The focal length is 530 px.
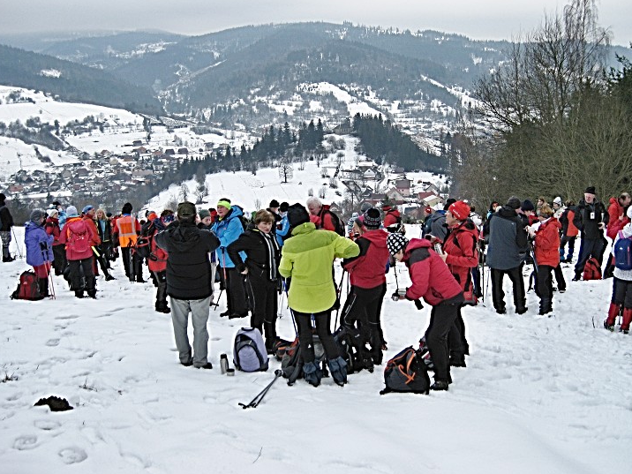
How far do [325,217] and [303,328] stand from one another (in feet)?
10.5

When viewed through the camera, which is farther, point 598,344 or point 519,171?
point 519,171

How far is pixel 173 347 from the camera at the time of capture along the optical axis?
6779 mm

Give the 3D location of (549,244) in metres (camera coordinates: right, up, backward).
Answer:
(3.88, -0.12, -8.77)

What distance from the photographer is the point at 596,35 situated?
23405 mm

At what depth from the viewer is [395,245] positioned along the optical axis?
5.82 meters

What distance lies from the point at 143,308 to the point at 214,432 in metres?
5.11

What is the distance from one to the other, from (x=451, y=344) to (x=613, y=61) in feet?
83.9

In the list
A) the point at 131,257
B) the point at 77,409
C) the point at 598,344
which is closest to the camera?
the point at 77,409

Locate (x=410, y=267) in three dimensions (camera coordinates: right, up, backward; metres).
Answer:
(0.93, -0.31, -5.27)

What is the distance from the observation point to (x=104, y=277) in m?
13.0

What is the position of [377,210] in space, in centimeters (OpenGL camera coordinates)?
(67, 29, -585)

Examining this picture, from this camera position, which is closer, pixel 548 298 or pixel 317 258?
pixel 317 258

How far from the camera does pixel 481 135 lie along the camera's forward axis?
30.4 m

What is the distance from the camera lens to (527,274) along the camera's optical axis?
1170 cm

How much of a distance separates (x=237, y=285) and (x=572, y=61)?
2185 cm

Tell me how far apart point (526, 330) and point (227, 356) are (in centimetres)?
457

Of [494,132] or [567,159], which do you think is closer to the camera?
[567,159]

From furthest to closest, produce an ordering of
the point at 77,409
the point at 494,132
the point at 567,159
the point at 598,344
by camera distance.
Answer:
the point at 494,132 > the point at 567,159 > the point at 598,344 > the point at 77,409

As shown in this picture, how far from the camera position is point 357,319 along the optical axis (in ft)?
20.3

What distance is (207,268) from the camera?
5956 mm

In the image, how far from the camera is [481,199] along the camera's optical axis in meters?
30.0

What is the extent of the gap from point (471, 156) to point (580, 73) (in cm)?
823
